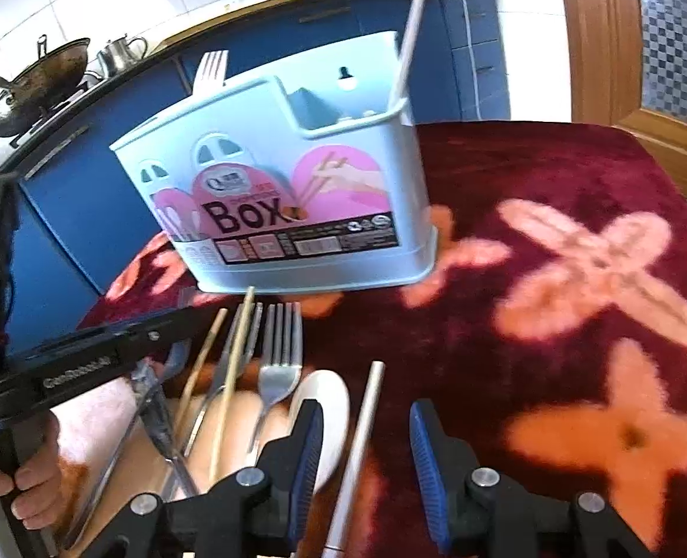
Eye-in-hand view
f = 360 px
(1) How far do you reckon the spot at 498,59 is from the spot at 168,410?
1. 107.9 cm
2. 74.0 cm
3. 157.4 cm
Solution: 3.
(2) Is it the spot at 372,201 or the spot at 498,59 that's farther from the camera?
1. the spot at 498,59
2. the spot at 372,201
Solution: 1.
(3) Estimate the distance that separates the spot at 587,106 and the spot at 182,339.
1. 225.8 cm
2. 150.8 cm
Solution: 2.
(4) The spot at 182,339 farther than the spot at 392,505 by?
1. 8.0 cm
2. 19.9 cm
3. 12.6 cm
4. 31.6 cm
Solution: 1.
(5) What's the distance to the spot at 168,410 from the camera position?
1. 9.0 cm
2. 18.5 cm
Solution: 2.
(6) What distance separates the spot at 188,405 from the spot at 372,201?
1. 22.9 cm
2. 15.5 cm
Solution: 2.
